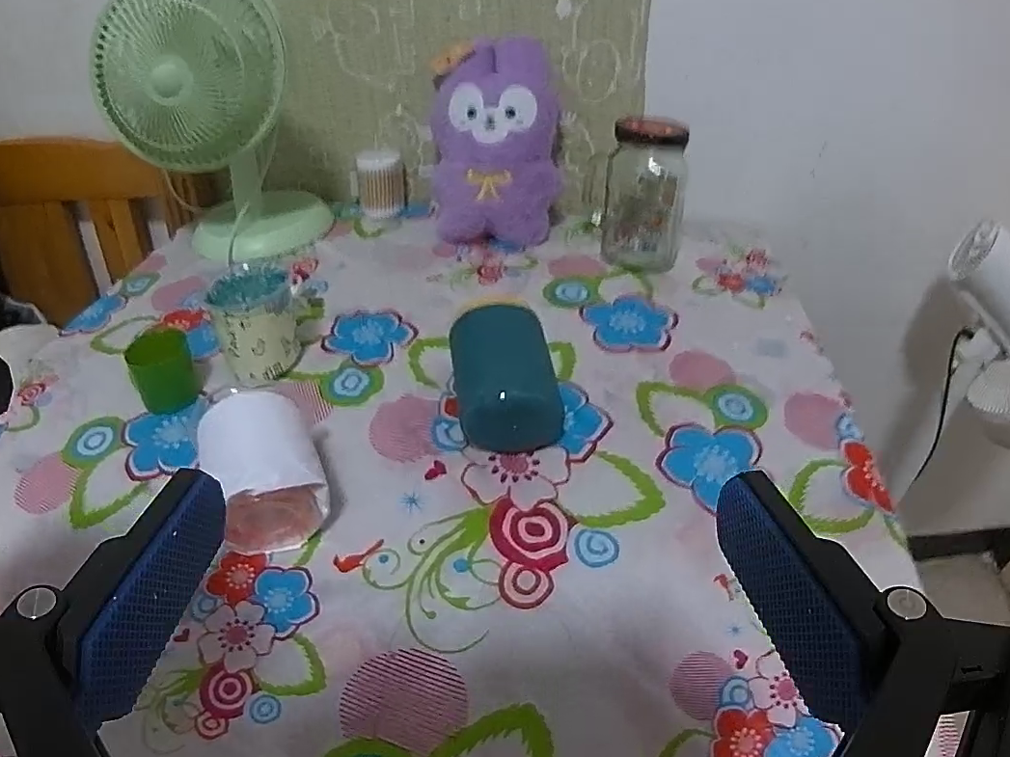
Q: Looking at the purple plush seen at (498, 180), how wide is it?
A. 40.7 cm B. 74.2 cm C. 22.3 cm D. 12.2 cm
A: D.
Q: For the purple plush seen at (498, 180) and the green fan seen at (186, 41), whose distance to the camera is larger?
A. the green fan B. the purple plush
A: B.
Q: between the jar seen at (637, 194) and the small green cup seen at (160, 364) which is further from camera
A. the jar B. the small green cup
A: A.
